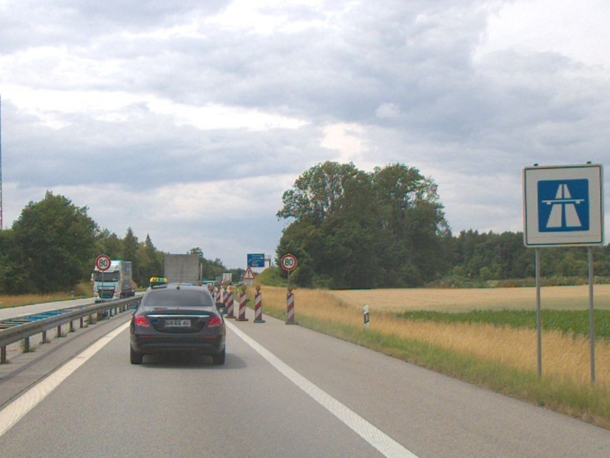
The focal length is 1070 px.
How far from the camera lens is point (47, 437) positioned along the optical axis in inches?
398

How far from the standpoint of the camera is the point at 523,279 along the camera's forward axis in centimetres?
1795

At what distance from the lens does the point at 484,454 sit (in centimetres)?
967

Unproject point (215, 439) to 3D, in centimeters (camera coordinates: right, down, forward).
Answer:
(-86, 195, 1031)

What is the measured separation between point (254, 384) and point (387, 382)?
215cm

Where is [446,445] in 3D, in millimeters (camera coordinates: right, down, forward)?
(1332, 1946, 10193)

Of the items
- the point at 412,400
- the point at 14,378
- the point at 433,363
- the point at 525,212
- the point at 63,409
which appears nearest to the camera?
the point at 63,409

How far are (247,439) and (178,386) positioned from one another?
5.37 m

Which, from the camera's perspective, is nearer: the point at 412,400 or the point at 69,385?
the point at 412,400

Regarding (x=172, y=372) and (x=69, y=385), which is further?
(x=172, y=372)

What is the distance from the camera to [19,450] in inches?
367

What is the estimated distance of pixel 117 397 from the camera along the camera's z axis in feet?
45.5

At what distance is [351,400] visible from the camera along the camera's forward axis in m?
14.1

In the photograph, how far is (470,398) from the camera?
14536 mm

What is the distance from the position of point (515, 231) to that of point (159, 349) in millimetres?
6351

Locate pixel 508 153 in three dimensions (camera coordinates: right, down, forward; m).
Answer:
(3.30, -1.16, 18.01)

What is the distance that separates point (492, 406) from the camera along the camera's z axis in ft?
44.6

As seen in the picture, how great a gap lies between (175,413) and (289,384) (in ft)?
13.9

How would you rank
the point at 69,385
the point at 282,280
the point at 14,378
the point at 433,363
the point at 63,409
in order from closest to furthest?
the point at 63,409 < the point at 69,385 < the point at 14,378 < the point at 433,363 < the point at 282,280

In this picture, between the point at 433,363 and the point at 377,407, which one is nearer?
the point at 377,407

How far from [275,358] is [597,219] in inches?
274

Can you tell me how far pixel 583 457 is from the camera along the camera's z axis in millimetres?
9675

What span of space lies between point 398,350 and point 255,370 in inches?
228
